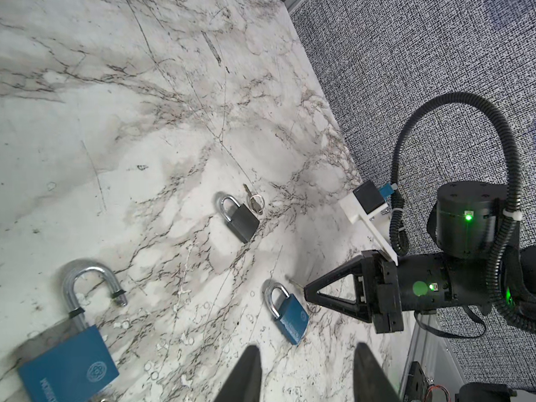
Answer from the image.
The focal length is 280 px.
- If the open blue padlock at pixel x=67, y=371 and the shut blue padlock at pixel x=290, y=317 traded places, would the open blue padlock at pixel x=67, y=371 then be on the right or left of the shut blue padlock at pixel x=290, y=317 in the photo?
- right
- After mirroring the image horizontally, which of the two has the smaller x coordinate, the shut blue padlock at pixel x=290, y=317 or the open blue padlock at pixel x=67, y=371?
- the shut blue padlock
